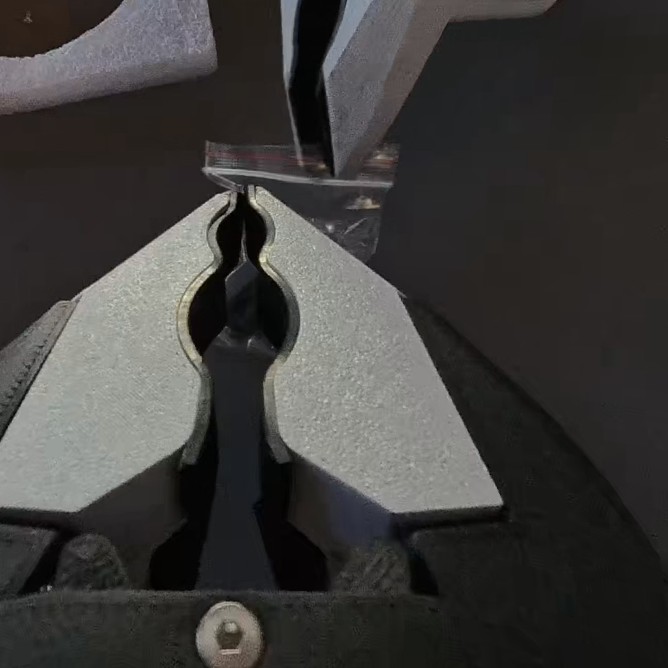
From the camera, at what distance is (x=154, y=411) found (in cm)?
7.6

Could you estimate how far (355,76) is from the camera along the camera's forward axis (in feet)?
0.389

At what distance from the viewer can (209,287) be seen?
0.328 ft

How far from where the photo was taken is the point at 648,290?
171 millimetres

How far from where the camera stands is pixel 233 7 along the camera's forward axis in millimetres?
173

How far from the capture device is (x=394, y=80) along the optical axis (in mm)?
119

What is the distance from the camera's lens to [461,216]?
0.556 ft

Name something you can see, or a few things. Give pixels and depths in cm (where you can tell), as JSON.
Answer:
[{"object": "small clear bag", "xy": [332, 192]}, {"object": "table", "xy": [595, 156], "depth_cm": 17.7}]

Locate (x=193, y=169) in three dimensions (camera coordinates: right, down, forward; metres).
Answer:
(-0.044, -0.052, 0.163)

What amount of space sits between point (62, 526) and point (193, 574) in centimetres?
9.2

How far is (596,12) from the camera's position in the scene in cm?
18.5

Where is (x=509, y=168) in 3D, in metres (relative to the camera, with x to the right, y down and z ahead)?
(0.051, -0.052, 0.173)
